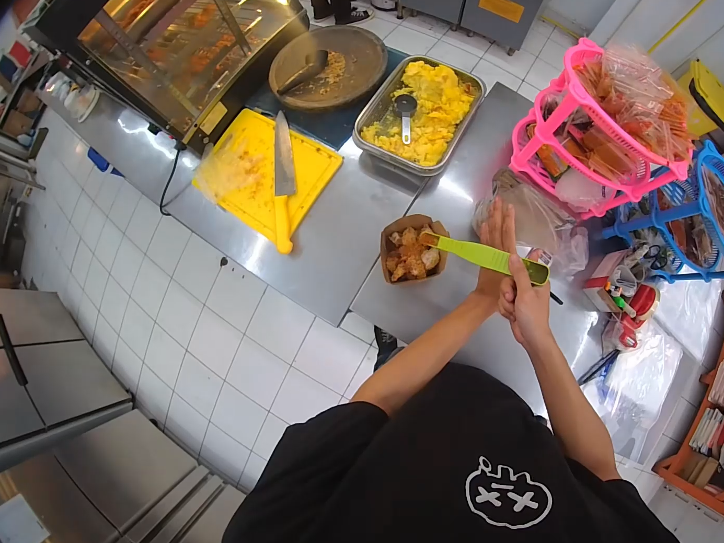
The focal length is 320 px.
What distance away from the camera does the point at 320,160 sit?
0.715m

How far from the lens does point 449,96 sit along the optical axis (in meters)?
0.626

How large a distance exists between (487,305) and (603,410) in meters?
0.492

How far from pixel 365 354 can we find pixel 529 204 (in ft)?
3.909

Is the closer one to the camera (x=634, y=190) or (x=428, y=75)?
(x=634, y=190)

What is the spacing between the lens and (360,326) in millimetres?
1533

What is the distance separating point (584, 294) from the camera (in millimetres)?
628

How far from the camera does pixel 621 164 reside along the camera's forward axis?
44.9 cm

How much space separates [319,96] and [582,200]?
64.7cm

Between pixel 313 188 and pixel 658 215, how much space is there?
754 mm

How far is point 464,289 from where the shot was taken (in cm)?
69.5

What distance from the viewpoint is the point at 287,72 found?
0.677 m

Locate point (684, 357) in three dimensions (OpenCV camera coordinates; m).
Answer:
(0.921, 0.246, 0.545)

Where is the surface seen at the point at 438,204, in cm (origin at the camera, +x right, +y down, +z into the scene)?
(17.3, -15.6, 71.1)

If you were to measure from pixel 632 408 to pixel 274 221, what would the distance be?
1.019 m

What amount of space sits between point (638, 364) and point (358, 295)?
0.741 metres

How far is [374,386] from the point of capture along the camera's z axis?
423 mm

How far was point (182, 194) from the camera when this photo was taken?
2.477 ft

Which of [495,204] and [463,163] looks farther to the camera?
[463,163]

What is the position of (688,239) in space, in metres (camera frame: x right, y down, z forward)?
(0.713, -0.086, 0.427)

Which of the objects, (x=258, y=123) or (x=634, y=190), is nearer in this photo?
(x=634, y=190)
